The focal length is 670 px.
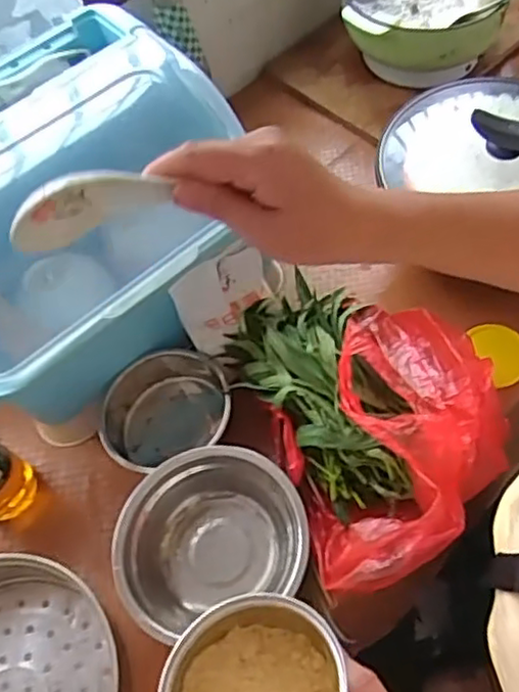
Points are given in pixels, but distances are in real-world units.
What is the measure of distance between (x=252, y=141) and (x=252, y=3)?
67.5 cm

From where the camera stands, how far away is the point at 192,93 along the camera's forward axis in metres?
0.625

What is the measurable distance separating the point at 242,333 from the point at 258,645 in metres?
0.395

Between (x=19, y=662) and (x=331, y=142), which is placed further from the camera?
(x=331, y=142)

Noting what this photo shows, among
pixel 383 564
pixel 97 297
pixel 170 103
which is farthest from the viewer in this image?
pixel 97 297

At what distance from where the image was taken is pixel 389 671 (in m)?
1.241

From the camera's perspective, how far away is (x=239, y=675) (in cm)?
30.6

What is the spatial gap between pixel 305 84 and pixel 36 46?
41.2 centimetres

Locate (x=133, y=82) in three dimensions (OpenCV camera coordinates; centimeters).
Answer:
(-11.3, -23.9, 60.3)

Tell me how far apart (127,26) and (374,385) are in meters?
0.423

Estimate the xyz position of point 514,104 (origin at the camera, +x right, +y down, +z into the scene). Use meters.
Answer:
(0.288, -0.273, 0.717)

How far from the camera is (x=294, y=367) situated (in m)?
0.663

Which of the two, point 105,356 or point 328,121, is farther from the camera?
point 328,121

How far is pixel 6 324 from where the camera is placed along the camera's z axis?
0.652m

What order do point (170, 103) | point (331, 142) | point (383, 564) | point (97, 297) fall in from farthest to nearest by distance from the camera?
point (331, 142)
point (97, 297)
point (170, 103)
point (383, 564)

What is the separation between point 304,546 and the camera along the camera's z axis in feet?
2.016

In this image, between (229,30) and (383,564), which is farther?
(229,30)

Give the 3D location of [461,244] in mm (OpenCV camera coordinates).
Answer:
(117, -59, 375)

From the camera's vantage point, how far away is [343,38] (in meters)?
0.982

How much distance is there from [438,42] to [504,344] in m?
0.393

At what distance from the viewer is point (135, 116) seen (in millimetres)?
603

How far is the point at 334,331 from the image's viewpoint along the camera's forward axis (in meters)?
0.695

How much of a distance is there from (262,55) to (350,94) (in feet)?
0.519
